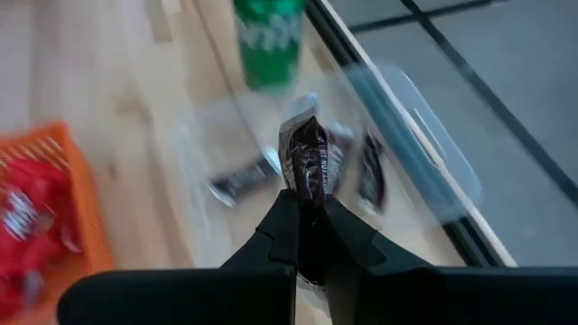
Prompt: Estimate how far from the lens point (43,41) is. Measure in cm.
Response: 37.1 centimetres

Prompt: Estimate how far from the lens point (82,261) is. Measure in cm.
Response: 24.0 centimetres

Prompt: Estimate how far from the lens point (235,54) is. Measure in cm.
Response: 36.7 centimetres

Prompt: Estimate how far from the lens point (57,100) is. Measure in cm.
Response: 32.8 centimetres

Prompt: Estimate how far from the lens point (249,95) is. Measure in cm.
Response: 33.7 centimetres

